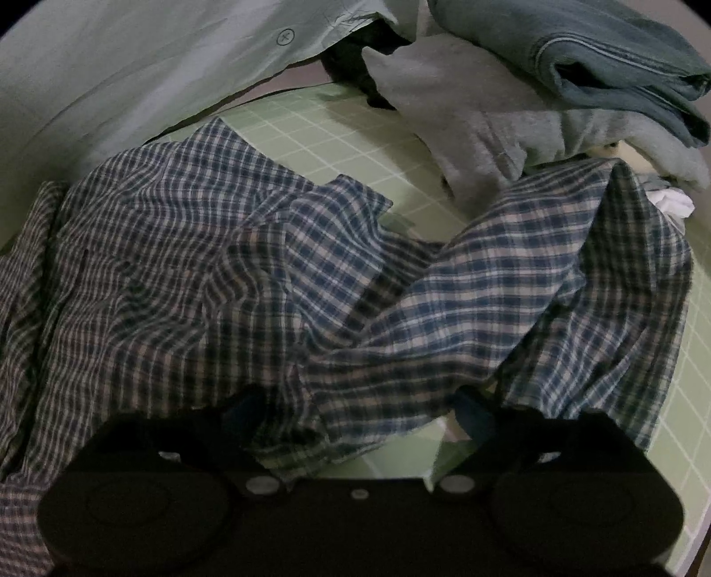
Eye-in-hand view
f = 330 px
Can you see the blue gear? no
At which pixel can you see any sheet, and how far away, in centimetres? (x=320, y=133), 31.9 centimetres
